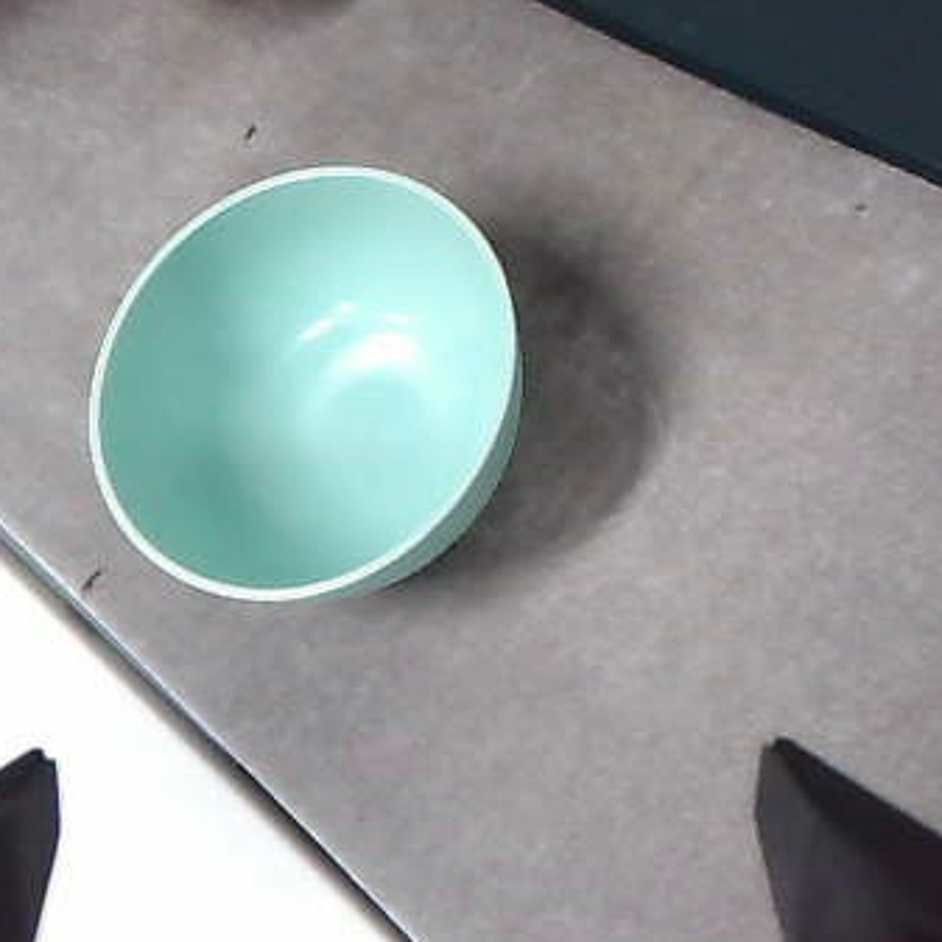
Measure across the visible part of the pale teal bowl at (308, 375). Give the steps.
Actual span ≈ 11.6 cm
Edge pixels: (304, 171), (304, 596)
Span in pixels = 596 - 171 = 425 px
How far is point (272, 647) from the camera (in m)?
0.367
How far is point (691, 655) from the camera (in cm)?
32.3
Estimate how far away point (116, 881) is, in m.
0.358
